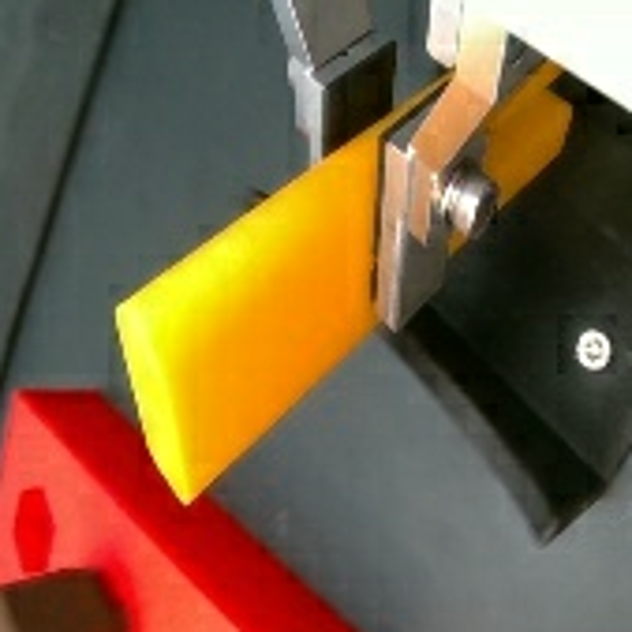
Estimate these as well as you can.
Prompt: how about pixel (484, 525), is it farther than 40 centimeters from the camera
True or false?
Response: False.

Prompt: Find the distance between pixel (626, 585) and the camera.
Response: Roughly 18.6 centimeters.

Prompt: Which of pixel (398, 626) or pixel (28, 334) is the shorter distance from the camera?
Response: Pixel (398, 626).

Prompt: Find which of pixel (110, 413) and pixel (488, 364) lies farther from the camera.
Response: Pixel (110, 413).

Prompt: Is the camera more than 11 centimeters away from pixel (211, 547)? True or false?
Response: True.

